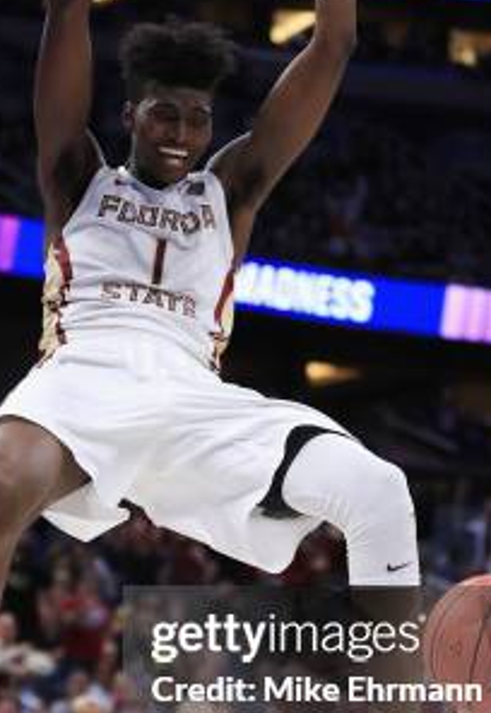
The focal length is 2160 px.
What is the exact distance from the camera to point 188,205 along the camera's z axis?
564 cm

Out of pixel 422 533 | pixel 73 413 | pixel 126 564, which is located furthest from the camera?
pixel 422 533

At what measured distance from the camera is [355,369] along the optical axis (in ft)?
103

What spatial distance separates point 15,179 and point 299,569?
23.9 ft

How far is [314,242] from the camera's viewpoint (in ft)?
89.8

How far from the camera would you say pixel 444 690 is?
19.8 ft

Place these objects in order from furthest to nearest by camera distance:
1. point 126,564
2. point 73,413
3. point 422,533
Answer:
point 422,533 → point 126,564 → point 73,413

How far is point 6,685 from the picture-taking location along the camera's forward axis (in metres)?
17.0

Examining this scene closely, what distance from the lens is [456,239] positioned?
28.8 meters

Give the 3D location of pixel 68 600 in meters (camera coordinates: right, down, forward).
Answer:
(-1.59, 2.19, 19.31)

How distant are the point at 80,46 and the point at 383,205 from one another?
23.8 metres

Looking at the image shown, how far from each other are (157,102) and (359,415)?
84.0 ft

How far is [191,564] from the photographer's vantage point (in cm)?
2134

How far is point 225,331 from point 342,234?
22053mm

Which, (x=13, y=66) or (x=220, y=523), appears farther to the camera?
(x=13, y=66)

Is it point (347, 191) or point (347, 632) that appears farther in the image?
point (347, 191)

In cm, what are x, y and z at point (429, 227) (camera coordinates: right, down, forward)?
(245, -171, 2876)

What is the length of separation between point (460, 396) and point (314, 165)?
15.4ft

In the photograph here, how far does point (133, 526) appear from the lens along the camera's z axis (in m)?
22.3

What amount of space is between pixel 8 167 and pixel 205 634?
20.4m

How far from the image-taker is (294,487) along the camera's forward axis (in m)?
5.17

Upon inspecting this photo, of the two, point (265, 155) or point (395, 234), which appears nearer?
point (265, 155)

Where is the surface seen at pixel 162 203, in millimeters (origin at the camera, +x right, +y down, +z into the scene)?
(-215, -396, 5596)
